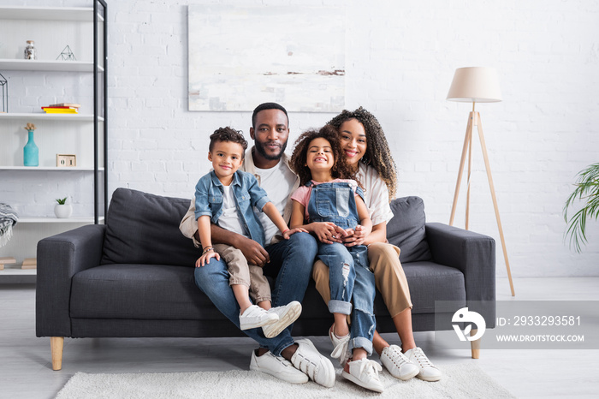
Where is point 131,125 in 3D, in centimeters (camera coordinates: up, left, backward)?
(53, 121, -362)

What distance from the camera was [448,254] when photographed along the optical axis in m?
2.22

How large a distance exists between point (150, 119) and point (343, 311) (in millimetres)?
2395

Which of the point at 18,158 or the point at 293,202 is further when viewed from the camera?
the point at 18,158

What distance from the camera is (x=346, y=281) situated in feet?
6.09

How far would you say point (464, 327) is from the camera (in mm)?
2068

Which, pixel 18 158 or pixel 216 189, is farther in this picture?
pixel 18 158

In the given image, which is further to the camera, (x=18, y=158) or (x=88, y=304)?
(x=18, y=158)

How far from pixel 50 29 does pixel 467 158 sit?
318cm

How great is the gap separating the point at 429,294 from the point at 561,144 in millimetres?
2466

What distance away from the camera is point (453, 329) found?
205 centimetres

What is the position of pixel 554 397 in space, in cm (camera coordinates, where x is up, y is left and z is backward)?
(-68, -87, -172)

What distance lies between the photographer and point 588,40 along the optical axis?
12.5 ft

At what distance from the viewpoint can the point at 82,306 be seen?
1.94 metres

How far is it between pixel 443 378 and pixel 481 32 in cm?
281

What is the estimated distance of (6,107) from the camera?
3551mm

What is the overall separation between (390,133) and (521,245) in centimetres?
133

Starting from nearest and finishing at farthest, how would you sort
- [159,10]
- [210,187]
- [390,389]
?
[390,389] < [210,187] < [159,10]

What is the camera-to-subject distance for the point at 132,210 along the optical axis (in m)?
2.37

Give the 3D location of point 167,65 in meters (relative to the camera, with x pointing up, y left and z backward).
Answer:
(0.96, 0.95, -3.61)

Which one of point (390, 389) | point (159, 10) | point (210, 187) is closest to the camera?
point (390, 389)

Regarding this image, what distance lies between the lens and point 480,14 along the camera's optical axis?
375 cm

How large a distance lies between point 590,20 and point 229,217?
3.34 meters
